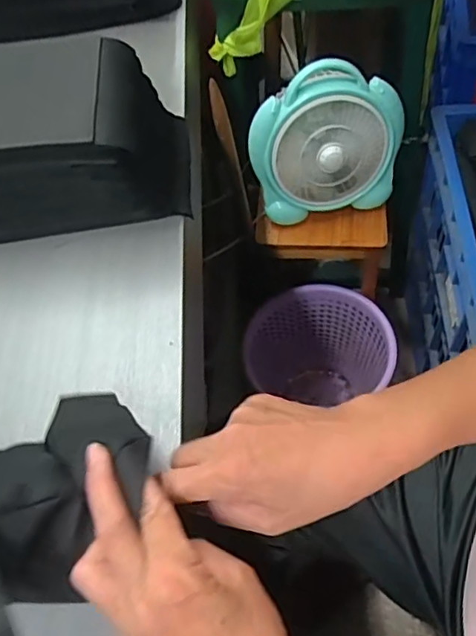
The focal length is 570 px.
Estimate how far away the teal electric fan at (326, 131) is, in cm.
90.3
